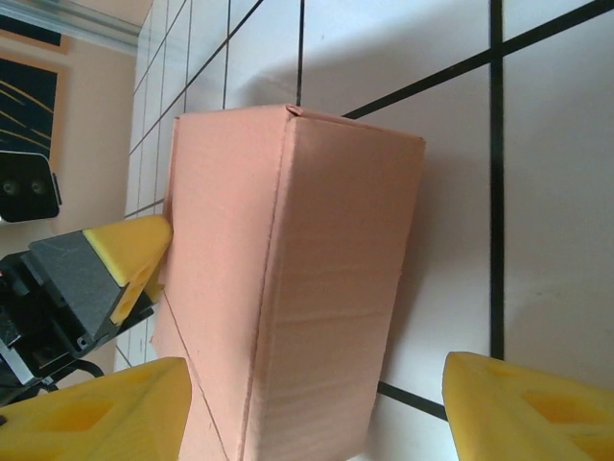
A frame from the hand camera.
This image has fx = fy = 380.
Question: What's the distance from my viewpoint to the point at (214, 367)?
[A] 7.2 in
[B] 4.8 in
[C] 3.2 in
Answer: [B] 4.8 in

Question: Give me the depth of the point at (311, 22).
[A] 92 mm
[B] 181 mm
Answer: [B] 181 mm

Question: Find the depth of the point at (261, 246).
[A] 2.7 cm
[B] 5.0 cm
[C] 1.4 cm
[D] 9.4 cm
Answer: [D] 9.4 cm

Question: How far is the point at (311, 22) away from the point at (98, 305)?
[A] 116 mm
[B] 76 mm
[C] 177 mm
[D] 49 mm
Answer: [C] 177 mm

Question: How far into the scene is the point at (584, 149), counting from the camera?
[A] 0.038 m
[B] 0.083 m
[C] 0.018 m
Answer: [B] 0.083 m

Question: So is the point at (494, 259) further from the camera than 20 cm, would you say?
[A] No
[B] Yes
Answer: [A] No

